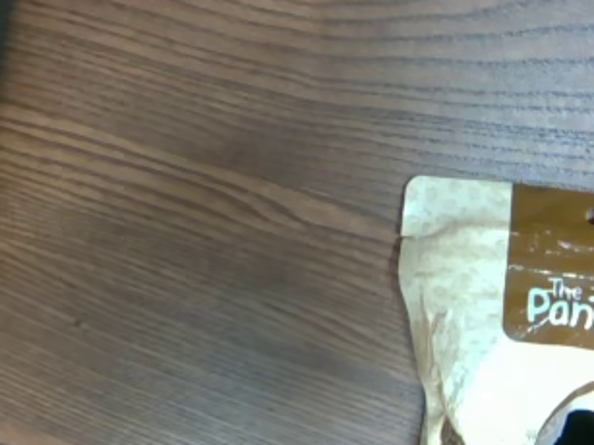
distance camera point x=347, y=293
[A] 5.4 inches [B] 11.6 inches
B

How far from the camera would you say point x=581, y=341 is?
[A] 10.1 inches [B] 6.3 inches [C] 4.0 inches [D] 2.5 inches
A

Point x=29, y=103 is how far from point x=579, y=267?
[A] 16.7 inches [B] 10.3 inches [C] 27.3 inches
B

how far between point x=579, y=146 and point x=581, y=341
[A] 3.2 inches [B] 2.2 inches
A

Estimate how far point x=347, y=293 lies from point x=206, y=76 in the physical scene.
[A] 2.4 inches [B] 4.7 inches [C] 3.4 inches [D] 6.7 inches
B

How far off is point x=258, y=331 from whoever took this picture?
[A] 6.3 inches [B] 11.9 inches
B

